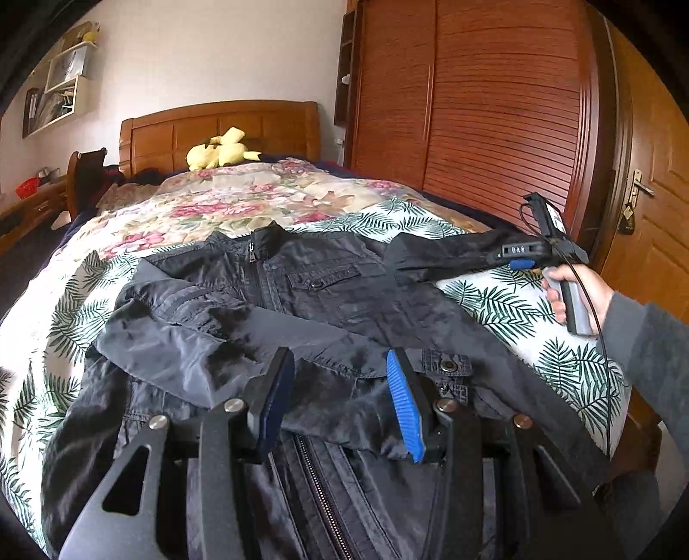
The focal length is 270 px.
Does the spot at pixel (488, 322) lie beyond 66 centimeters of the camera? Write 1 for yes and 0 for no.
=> 0
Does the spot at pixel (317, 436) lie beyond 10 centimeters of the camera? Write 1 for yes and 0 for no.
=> 1
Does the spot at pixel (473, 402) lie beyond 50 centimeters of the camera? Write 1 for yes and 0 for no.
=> 0
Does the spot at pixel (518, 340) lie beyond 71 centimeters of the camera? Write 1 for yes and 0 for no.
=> 0
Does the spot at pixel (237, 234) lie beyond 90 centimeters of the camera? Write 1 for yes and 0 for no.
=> 0
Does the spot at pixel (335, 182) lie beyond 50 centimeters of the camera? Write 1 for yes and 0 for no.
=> 1
